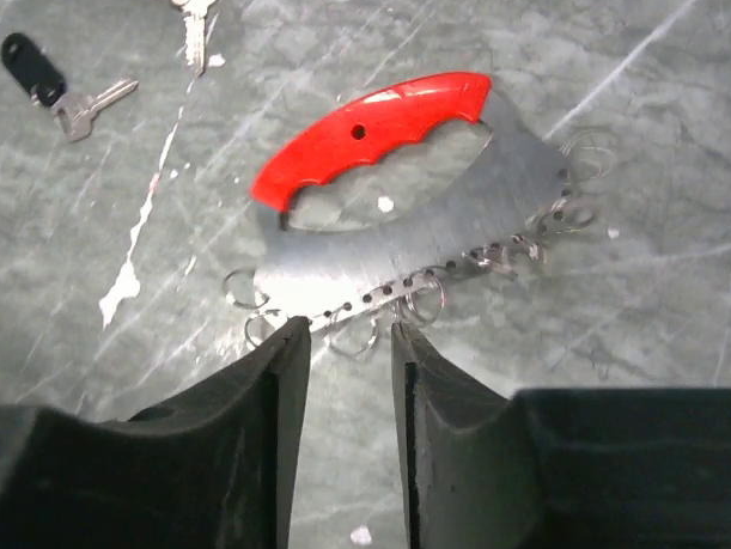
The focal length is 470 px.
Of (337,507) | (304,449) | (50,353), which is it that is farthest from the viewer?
(50,353)

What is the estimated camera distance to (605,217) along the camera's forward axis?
19.4cm

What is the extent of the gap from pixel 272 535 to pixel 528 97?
19.0cm

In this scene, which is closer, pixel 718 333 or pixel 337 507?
pixel 718 333

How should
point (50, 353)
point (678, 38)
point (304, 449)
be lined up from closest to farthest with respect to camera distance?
point (304, 449)
point (678, 38)
point (50, 353)

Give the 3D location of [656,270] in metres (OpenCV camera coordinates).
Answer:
(0.120, -0.001, 0.191)

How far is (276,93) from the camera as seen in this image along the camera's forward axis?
0.737 ft

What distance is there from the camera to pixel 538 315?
0.665ft

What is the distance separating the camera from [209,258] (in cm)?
23.8

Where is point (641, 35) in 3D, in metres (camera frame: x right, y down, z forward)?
(0.112, -0.097, 0.187)

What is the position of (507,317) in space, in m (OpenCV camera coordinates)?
(0.062, 0.019, 0.206)

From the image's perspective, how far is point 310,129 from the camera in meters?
0.215

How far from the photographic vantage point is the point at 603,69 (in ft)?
0.627

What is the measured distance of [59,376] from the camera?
264 mm

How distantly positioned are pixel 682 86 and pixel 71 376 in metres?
0.330

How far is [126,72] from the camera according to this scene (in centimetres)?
24.3

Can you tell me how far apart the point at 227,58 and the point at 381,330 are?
6.01 inches

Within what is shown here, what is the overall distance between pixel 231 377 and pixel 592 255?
0.161 m

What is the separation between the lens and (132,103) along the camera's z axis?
0.243m

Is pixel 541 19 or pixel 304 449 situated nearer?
pixel 304 449

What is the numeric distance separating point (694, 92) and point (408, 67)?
117 millimetres

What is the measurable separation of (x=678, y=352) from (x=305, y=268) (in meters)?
0.165
